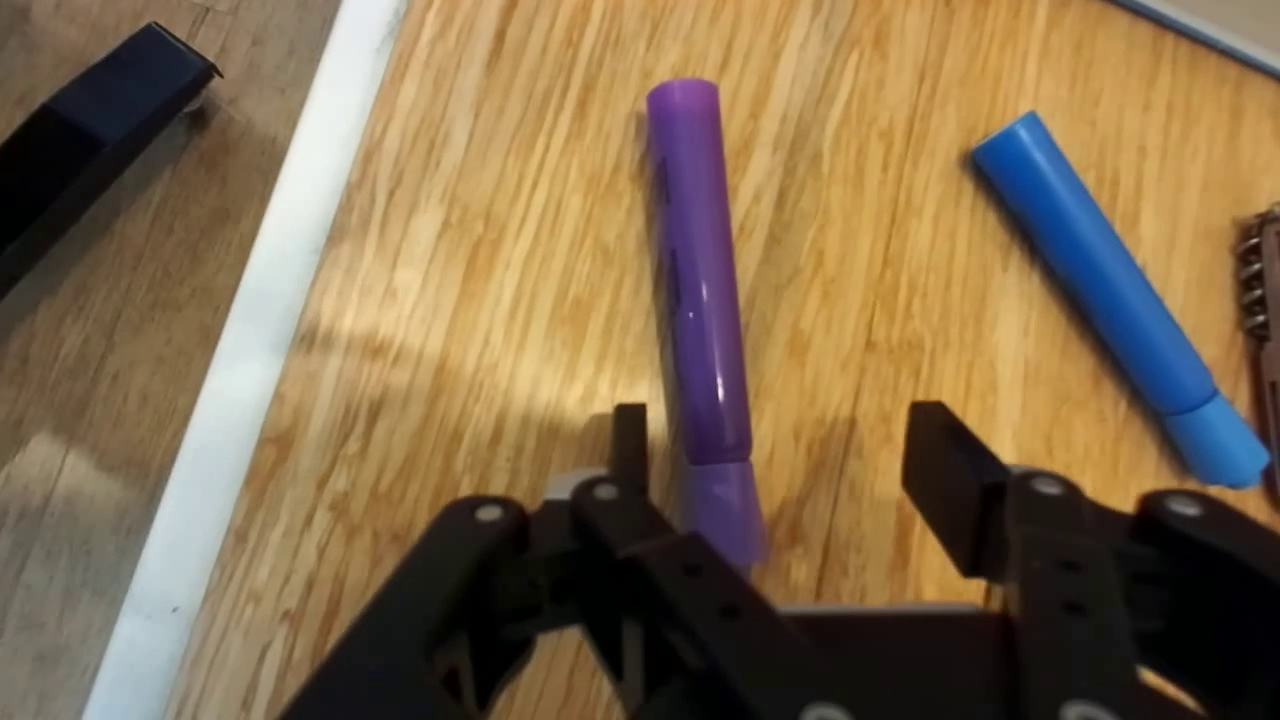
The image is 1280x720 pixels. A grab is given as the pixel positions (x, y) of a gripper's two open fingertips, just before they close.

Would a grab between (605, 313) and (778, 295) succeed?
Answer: Yes

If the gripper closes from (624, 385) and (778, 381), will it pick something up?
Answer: Yes

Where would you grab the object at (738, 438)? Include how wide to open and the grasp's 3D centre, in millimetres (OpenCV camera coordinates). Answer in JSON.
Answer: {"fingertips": [[622, 332], [768, 322]], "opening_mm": 39, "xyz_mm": [13, -10, 185]}

